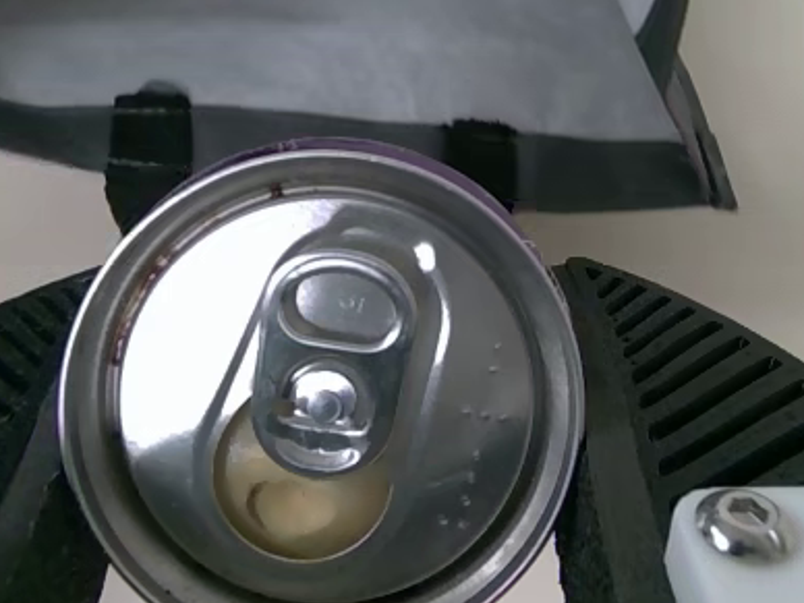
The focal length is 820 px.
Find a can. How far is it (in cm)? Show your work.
Position in the image: (324, 378)
Opposite edges: (89, 521), (556, 287)
Span in the image = √((556 − 89)² + (521 − 287)²) = 522 px
True span ≈ 5.3 cm
Depth = focal length × true span / span in the image = 820 × 5.3 / 522 = 8.3 cm
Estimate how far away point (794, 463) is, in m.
0.075
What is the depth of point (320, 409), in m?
0.082
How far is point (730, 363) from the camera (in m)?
0.089
